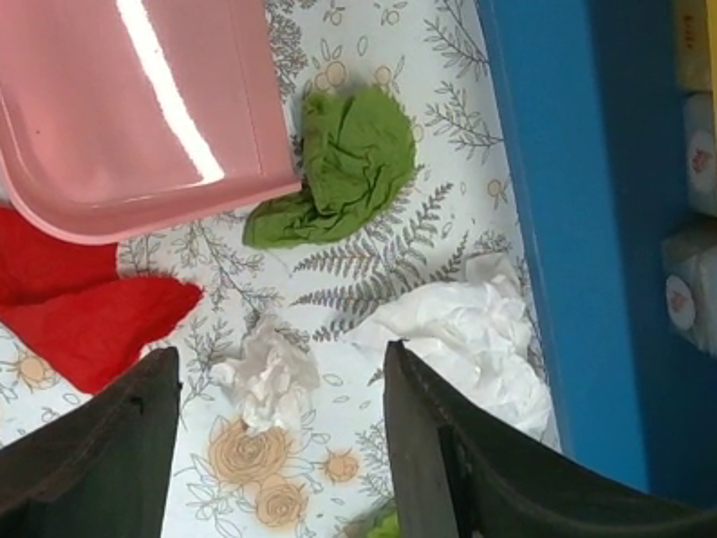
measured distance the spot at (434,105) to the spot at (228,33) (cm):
10.8
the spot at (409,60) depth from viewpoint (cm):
34.1
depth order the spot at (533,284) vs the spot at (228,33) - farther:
spot at (533,284)
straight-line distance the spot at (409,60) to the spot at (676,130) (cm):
16.1
